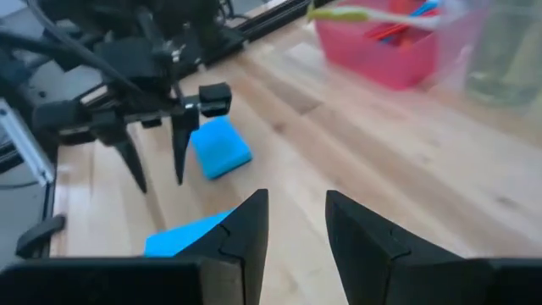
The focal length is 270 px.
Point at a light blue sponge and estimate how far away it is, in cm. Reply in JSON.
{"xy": [223, 151], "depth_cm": 36.3}
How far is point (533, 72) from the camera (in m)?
0.258
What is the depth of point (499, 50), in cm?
27.0
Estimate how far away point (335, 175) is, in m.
0.304
